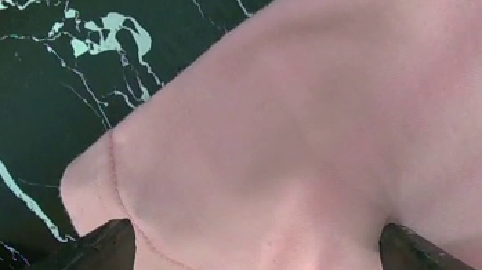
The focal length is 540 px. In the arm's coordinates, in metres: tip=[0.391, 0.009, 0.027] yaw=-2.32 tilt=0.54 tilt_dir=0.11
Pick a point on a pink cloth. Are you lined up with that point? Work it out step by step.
Pink cloth: at (481, 81)
Going straight down, the gripper lands at: (265, 228)
Offset right in the picture ≈ 0.048 m
Offset up in the picture ≈ 0.051 m
Picture right, in the arm's axes = (cos(yaw), sin(yaw)) = (cos(-2.32), sin(-2.32)) = (-0.681, -0.732)
Picture up, in the arm's axes = (-sin(yaw), cos(yaw)) = (0.732, -0.681)
Move = offset right × picture right + offset up × picture up = 0.048 × (-0.681, -0.732) + 0.051 × (0.732, -0.681) = (0.005, -0.070) m
New position = tip + move = (0.391, 0.009) + (0.005, -0.070) = (0.396, -0.061) m
Distance to move = √(0.005² + (-0.070)²) = 0.070 m
Lined up (within 0.02 m)? 0.070 ≥ 0.02, so no
